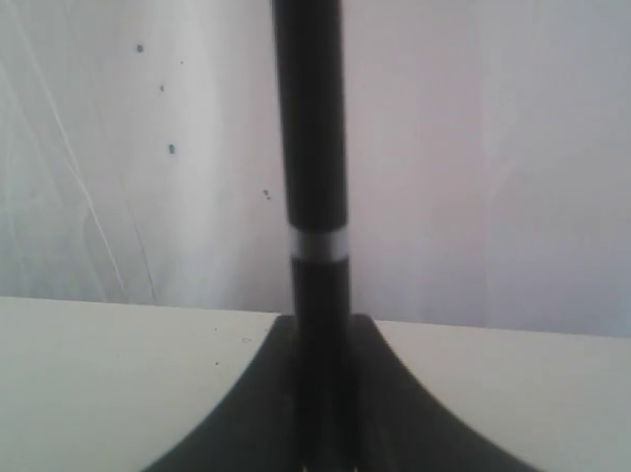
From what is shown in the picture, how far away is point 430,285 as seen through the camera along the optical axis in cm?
55.8

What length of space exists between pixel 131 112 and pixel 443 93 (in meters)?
0.33

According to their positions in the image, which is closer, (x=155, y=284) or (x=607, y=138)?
(x=607, y=138)

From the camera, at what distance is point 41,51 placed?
55.4 centimetres

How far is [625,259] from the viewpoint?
48.8cm

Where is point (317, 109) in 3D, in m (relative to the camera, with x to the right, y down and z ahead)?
(0.000, -0.019, 0.079)

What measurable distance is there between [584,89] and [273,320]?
1.123 ft

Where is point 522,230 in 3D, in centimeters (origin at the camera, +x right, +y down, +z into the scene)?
(19.9, -0.6, 50.0)

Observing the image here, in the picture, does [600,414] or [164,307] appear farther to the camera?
[164,307]

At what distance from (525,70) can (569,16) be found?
0.05 meters

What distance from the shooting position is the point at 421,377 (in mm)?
421

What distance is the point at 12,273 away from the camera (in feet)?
2.47

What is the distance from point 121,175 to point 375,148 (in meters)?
0.31

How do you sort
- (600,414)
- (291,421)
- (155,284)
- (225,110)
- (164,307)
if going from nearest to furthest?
(291,421) → (600,414) → (225,110) → (164,307) → (155,284)

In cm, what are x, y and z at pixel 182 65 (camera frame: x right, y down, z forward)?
(-13.3, -17.0, 51.2)

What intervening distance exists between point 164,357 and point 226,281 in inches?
6.09

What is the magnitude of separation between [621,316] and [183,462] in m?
0.55

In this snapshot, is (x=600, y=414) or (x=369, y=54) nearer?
(x=600, y=414)

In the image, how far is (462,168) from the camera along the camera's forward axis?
1.587ft

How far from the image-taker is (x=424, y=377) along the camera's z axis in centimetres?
42.0

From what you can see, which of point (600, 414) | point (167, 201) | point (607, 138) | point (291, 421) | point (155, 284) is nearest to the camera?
point (291, 421)

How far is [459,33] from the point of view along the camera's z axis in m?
0.42

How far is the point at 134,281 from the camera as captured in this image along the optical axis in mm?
678
